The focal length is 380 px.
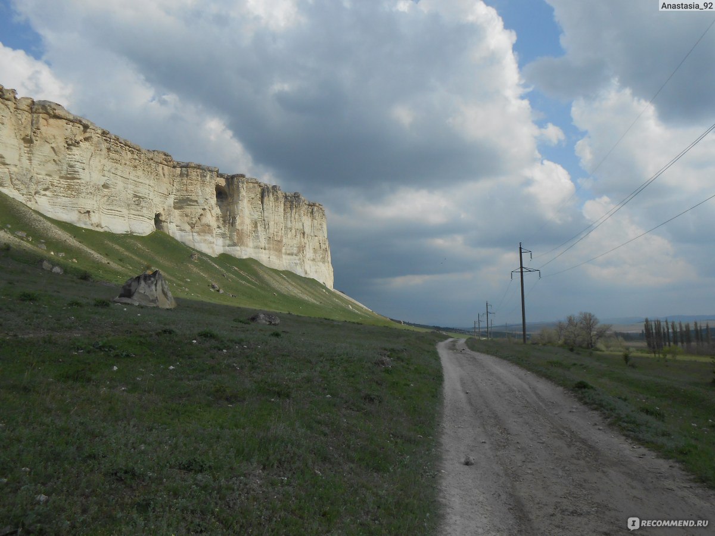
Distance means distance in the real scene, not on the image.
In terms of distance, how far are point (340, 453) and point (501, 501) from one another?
3.74 meters

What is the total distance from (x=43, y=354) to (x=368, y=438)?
1061cm

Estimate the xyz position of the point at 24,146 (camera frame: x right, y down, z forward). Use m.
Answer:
(-52.47, -19.12, 60.16)

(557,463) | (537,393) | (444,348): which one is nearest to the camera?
(557,463)

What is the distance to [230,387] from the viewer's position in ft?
39.9

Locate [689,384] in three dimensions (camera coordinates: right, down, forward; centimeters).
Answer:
(2093, 735, 2408)

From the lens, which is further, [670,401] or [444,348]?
[444,348]

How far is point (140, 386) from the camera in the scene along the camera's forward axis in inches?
437

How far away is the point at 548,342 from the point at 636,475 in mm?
67842

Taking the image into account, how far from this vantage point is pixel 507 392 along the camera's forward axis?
19.1m

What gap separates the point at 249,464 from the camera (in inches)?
299

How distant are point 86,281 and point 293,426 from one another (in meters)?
40.4

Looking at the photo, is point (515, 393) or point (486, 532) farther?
point (515, 393)

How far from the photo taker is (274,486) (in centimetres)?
721

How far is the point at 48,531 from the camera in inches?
182

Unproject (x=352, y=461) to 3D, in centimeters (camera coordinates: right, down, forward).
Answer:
(-12, 467, 918)

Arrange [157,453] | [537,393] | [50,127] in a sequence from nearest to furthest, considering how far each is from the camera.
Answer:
[157,453], [537,393], [50,127]

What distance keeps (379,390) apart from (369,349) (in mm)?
10963

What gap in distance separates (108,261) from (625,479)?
211ft

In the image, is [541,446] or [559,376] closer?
[541,446]

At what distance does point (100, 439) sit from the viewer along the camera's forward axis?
7109 mm

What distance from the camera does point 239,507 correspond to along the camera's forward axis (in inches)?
246

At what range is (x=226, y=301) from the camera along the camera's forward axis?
6169cm
